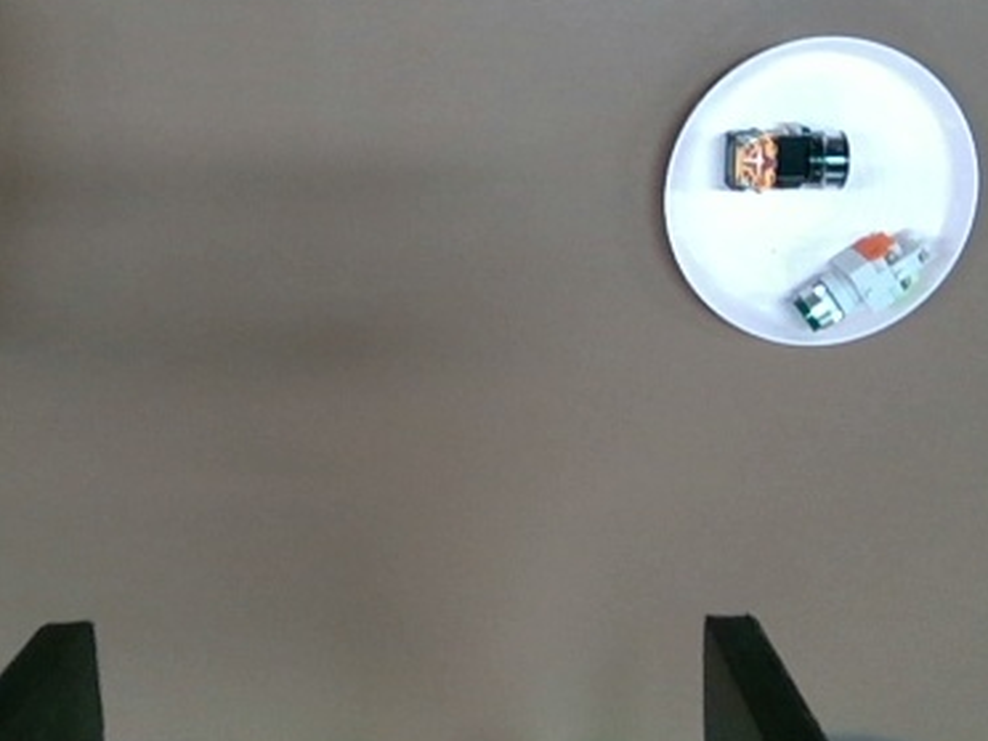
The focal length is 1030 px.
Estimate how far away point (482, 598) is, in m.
0.696
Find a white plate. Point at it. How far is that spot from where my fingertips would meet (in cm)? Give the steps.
Where the fingertips would meet: at (401, 638), depth ≈ 16.4 cm
White plate: at (747, 248), depth ≈ 62.9 cm
Forward = object depth − fingertip depth = 62.9 − 16.4 = 46.5 cm
Right of the fingertips ≈ 18.1 cm
Down from the fingertips ≈ -7.0 cm
Distance = √(forward² + right² + down²) = √(46.5² + 18.1² + (-7.0)²) = 50.4 cm
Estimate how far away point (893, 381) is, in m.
0.652
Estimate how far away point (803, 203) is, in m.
0.622
